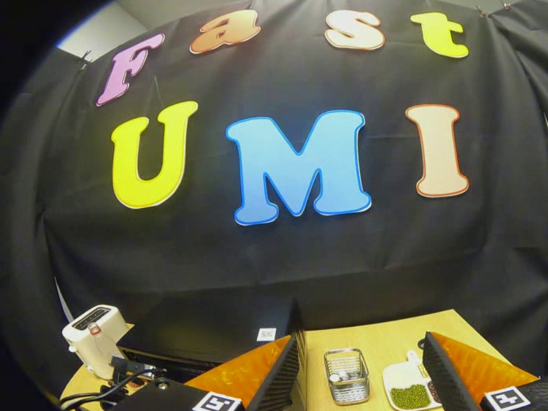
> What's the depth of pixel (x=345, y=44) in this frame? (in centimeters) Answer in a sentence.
The estimated depth of pixel (x=345, y=44) from the camera is 55.5 cm.
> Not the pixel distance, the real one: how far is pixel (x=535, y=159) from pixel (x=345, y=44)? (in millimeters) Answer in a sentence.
As the crow flies, pixel (x=535, y=159) to pixel (x=345, y=44) is 642 mm.
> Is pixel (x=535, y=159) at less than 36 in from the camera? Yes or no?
yes
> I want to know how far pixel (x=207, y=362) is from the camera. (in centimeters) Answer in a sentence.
Pixel (x=207, y=362) has a depth from the camera of 29.7 cm.
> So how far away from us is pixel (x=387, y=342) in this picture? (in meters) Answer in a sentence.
Looking through the camera, pixel (x=387, y=342) is about 0.463 m away.
